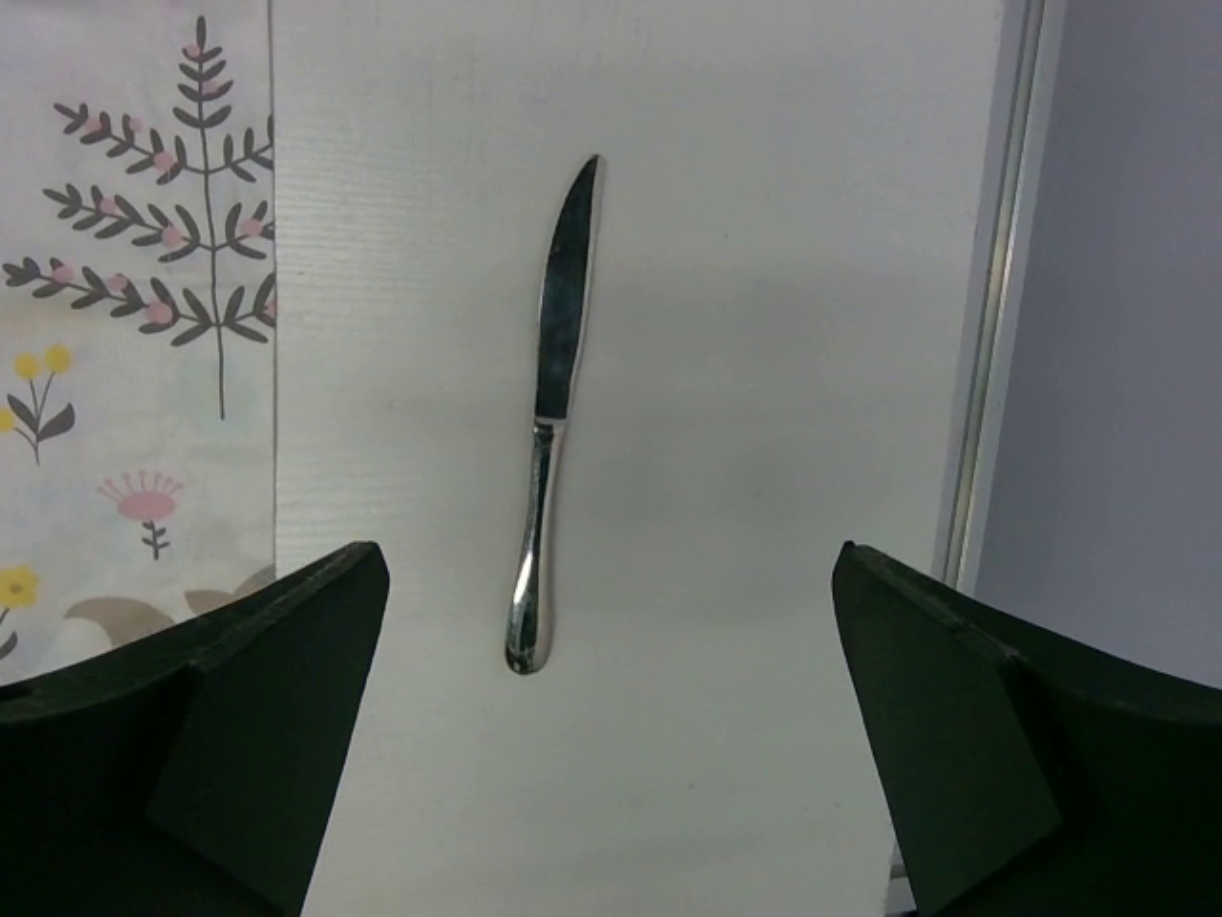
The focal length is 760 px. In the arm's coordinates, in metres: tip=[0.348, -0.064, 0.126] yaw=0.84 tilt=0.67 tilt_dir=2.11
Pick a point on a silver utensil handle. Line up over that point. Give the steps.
Silver utensil handle: at (531, 616)
Spot straight below the gripper: (531, 442)
Gap right in the picture ≈ -0.002 m
Gap up in the picture ≈ -0.065 m
Picture right, in the arm's axes = (cos(yaw), sin(yaw)) = (cos(0.84), sin(0.84)) = (0.667, 0.745)
Picture up, in the arm's axes = (-sin(yaw), cos(yaw)) = (-0.745, 0.667)
Move = gap right · picture right + gap up · picture up = -0.002 · (0.667, 0.745) + (-0.065) · (-0.745, 0.667) = (0.047, -0.045) m
Goal = tip + move = (0.348, -0.064) + (0.047, -0.045) = (0.395, -0.109) m
Distance to move = √(0.047² + (-0.045)²) = 0.065 m
Lined up to begin with (within 0.02 m)? 0.065 ≥ 0.02, so no
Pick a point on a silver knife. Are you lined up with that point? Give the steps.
Silver knife: at (569, 256)
Spot straight below the gripper: (531, 442)
Gap right in the picture ≈ 0.016 m
Gap up in the picture ≈ 0.064 m
Picture right, in the arm's axes = (cos(yaw), sin(yaw)) = (cos(0.84), sin(0.84)) = (0.667, 0.745)
Picture up, in the arm's axes = (-sin(yaw), cos(yaw)) = (-0.745, 0.667)
Move = gap right · picture right + gap up · picture up = 0.016 · (0.667, 0.745) + 0.064 · (-0.745, 0.667) = (-0.037, 0.055) m
Goal = tip + move = (0.348, -0.064) + (-0.037, 0.055) = (0.311, -0.009) m
Distance to move = √((-0.037)² + 0.055²) = 0.066 m
Lined up (within 0.02 m)? 0.066 ≥ 0.02, so no
